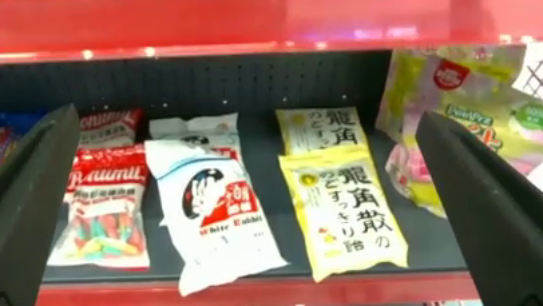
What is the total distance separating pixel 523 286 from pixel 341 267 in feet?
1.306

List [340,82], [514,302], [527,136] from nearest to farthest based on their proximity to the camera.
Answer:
[514,302] → [527,136] → [340,82]

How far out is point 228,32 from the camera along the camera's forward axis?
0.709ft

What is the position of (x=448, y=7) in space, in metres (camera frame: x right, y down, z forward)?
(0.086, -0.072, 0.226)

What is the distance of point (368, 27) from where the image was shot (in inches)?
8.84

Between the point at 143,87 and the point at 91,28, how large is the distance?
369mm

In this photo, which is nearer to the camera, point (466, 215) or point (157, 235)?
point (466, 215)

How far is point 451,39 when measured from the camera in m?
0.233

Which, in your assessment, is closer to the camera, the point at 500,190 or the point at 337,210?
the point at 500,190

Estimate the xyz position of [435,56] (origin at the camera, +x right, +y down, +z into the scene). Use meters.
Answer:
(0.173, -0.104, 0.495)

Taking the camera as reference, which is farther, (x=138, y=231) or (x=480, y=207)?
(x=138, y=231)

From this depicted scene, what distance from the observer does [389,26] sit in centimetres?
22.6

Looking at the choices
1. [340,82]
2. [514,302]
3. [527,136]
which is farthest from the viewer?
[340,82]

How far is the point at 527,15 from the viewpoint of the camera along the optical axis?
0.233 m

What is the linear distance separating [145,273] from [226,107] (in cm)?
25.3

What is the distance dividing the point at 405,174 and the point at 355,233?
10.4cm

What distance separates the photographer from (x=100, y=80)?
0.548m

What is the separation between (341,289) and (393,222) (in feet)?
0.328

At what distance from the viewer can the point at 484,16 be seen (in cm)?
23.0

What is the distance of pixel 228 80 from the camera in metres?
0.576

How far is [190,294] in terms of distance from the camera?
457mm

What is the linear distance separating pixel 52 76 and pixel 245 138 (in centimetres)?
26.3

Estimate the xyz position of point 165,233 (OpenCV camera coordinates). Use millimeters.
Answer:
(-121, 91, 492)
